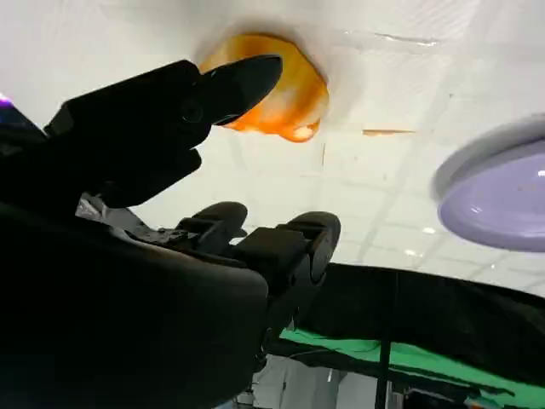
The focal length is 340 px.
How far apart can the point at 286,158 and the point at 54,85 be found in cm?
23.4

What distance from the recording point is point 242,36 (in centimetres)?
21.9

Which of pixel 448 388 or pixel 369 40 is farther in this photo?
pixel 448 388

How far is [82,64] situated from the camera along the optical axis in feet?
0.926

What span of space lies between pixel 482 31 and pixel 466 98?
0.053 m

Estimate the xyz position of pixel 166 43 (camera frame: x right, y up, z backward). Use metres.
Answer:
(-0.079, 0.123, -0.247)

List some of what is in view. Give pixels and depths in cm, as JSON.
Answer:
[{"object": "plate", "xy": [503, 197], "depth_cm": 32.9}]

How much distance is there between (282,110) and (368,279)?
76.7 centimetres

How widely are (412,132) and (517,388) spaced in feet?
3.061

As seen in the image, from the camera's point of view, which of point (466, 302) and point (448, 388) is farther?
point (448, 388)

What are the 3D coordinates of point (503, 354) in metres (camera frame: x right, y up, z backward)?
(0.565, -0.361, -0.809)

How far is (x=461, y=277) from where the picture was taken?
0.545 metres

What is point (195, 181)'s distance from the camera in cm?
43.8

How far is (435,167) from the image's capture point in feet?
1.022

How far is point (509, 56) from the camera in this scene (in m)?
0.202

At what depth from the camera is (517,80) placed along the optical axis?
0.215m

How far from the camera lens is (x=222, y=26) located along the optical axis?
8.87 inches

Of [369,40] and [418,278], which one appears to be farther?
[418,278]
